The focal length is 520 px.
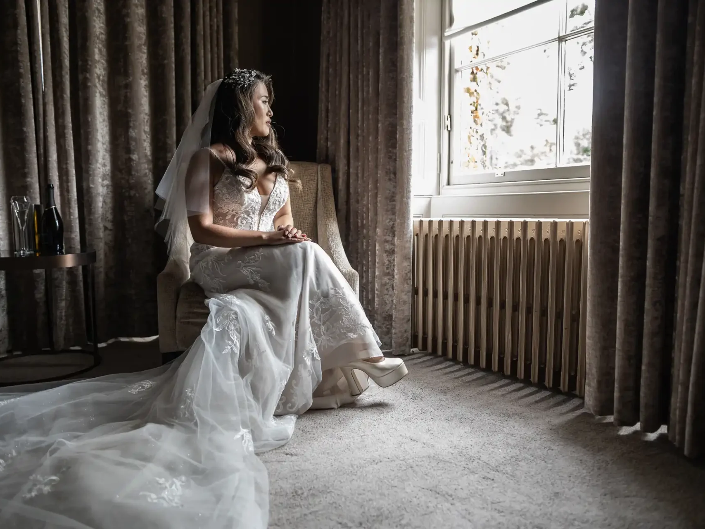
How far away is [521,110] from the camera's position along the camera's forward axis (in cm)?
264

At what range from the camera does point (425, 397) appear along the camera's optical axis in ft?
6.91

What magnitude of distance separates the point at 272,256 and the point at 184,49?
1.67m

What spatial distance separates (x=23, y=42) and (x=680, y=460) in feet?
10.7

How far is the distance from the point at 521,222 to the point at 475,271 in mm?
325

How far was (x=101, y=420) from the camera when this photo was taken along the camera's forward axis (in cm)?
156

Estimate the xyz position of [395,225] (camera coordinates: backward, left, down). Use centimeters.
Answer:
(-268, -22, -20)

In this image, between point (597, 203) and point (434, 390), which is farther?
point (434, 390)

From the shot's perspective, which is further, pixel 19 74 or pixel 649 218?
pixel 19 74

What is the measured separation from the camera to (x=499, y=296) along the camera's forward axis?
236 centimetres

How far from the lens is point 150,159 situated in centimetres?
296

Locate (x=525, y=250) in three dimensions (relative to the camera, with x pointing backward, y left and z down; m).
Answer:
(-2.24, -0.74, -0.06)

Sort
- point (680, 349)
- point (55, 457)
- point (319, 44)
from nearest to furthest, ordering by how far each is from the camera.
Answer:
point (55, 457) < point (680, 349) < point (319, 44)

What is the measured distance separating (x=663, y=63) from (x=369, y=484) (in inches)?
59.5

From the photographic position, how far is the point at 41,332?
2778mm

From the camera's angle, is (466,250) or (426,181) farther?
(426,181)

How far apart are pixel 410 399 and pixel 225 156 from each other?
4.18 ft

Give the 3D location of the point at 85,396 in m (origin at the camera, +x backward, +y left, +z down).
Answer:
(-1.70, 0.88, 0.44)

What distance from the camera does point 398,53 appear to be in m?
2.58

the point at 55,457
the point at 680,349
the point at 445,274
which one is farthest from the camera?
the point at 445,274

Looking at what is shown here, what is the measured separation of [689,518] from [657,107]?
3.77 feet

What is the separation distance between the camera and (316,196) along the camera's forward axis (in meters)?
2.86

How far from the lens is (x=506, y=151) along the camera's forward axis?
272cm
